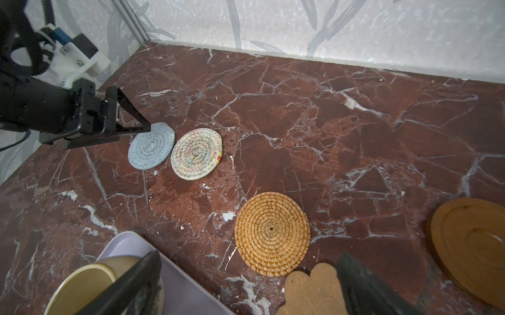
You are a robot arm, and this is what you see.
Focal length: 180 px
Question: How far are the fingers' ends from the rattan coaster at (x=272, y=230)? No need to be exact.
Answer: 17 centimeters

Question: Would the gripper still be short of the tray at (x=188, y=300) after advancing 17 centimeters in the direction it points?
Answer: Nope

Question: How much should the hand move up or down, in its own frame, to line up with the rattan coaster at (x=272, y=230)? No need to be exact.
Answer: Down by 11 centimeters

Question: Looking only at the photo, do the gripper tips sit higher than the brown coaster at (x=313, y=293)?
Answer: Yep

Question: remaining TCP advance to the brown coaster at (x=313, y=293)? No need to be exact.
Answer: 6 centimeters

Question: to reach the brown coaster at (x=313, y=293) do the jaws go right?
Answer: Yep

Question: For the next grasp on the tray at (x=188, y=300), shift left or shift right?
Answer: Left

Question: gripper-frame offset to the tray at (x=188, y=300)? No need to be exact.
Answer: Left by 7 centimeters; down by 18 centimeters; forward by 7 centimeters

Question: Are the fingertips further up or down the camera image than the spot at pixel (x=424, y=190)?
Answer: Down

